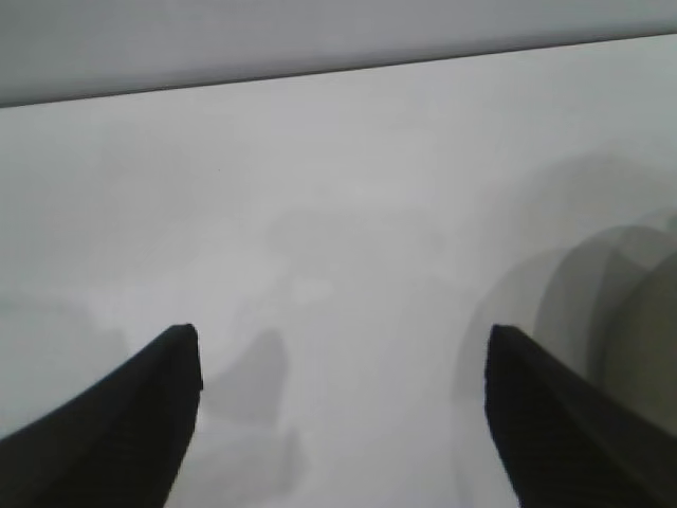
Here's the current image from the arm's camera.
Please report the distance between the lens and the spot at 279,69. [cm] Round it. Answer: 32 centimetres
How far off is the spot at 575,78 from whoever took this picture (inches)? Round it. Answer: 16 inches
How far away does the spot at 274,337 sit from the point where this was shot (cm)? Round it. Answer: 26 centimetres
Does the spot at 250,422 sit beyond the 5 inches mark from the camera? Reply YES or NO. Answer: YES
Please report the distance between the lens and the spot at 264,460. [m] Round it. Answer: 0.24 metres
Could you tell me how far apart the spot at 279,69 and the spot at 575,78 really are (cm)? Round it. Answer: 22 centimetres
